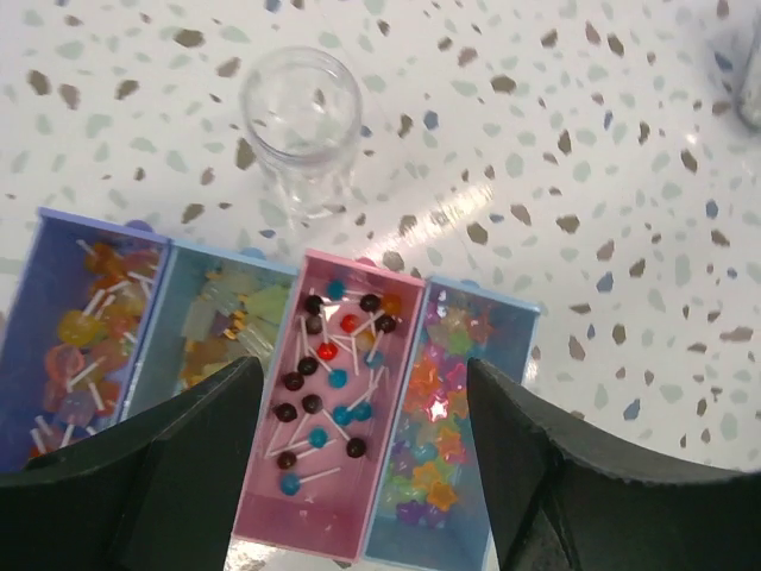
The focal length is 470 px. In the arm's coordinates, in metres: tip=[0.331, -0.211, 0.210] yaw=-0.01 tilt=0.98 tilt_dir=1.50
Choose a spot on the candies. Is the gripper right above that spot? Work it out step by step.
Candies: at (326, 351)
Spot straight below the gripper: (348, 359)
Gap right in the image ≈ -0.016 m
Gap up in the image ≈ 0.006 m
Image right, in the arm's axes = (cos(yaw), sin(yaw)) = (cos(-0.01), sin(-0.01)) = (1.000, -0.010)
Image up, in the arm's axes = (-sin(yaw), cos(yaw)) = (0.010, 1.000)
Move = gap right * image right + gap up * image up = -0.016 * (1.000, -0.010) + 0.006 * (0.010, 1.000) = (-0.016, 0.006) m
New position = tip + move = (0.331, -0.211) + (-0.016, 0.006) = (0.315, -0.205) m
Length of the move = sqrt((-0.016)^2 + 0.006^2) = 0.017 m
Lined up (within 0.02 m)? 0.017 < 0.02, so yes
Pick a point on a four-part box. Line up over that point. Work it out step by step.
Four-part box: at (30, 333)
Spot straight below the gripper: (348, 359)
Gap right in the image ≈ -0.189 m
Gap up in the image ≈ 0.014 m
Image right, in the arm's axes = (cos(yaw), sin(yaw)) = (cos(-0.01), sin(-0.01)) = (1.000, -0.010)
Image up, in the arm's axes = (-sin(yaw), cos(yaw)) = (0.010, 1.000)
Move = gap right * image right + gap up * image up = -0.189 * (1.000, -0.010) + 0.014 * (0.010, 1.000) = (-0.189, 0.016) m
New position = tip + move = (0.331, -0.211) + (-0.189, 0.016) = (0.142, -0.195) m
Length of the move = sqrt((-0.189)^2 + 0.016^2) = 0.190 m
Already lined up (within 0.02 m)? 0.190 >= 0.02, so no
